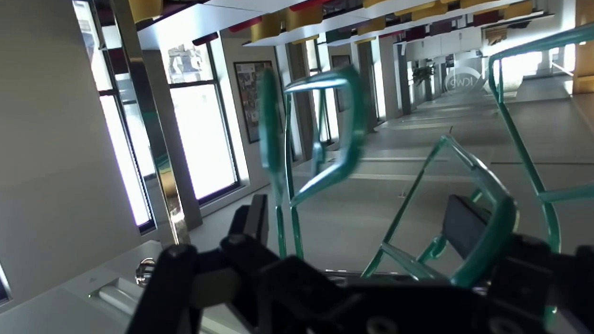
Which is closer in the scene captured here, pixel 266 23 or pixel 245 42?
pixel 266 23

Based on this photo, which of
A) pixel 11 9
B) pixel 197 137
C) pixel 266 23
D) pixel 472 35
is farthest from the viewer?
pixel 472 35

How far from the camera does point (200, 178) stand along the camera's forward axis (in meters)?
4.598

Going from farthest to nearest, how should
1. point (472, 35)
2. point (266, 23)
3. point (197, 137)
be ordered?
point (472, 35), point (197, 137), point (266, 23)

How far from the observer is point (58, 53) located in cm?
289.9

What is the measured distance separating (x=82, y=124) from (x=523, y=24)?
8.810 m

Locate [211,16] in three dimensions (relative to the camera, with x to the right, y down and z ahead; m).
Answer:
(-0.673, -1.180, 2.534)

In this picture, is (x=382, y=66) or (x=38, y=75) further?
(x=382, y=66)

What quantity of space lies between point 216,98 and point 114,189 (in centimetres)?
200.2

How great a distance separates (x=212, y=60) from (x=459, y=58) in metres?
5.408

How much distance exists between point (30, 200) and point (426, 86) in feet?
23.680

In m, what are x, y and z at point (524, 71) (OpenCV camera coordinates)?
(4.985, -2.108, 7.235)

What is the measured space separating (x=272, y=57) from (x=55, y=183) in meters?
3.605

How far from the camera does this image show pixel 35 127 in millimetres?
2800

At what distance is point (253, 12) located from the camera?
262.0cm

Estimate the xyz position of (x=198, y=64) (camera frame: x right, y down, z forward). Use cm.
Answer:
(-136.0, -141.7, 447.3)

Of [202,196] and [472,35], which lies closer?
[202,196]

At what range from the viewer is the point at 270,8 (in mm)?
2604

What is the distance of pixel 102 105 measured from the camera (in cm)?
322.7

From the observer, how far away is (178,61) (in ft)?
13.868

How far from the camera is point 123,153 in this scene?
366.2 centimetres

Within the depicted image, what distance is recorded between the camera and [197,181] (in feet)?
14.988

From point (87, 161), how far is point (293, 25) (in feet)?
8.091
